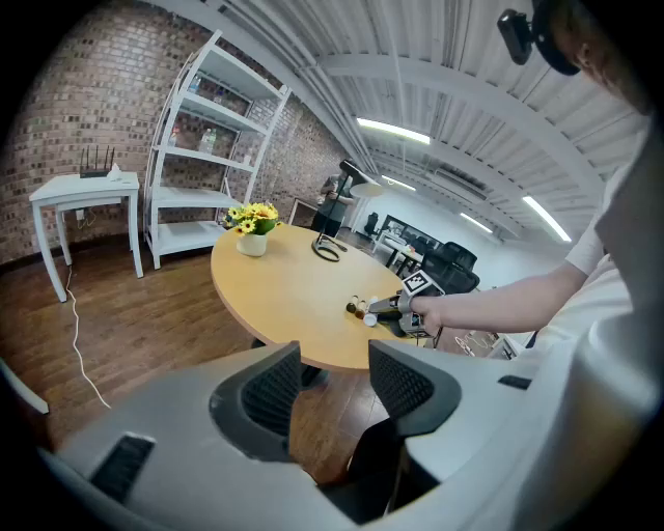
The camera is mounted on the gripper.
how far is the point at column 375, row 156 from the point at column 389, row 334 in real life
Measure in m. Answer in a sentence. The estimated distance from the point at column 375, row 156 to the point at column 389, row 334 is 5.19 m.
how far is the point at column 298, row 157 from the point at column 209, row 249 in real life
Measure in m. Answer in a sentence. The estimated distance from the point at column 298, row 157 to the point at column 209, row 249 is 2.24 m.
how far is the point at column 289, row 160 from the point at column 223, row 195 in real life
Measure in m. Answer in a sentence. The estimated distance from the point at column 289, row 160 to the point at column 223, row 195 is 1.44 m.
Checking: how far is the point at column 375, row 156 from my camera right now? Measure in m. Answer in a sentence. The estimated depth of the point at column 375, row 156 from the camera is 4.19 m.
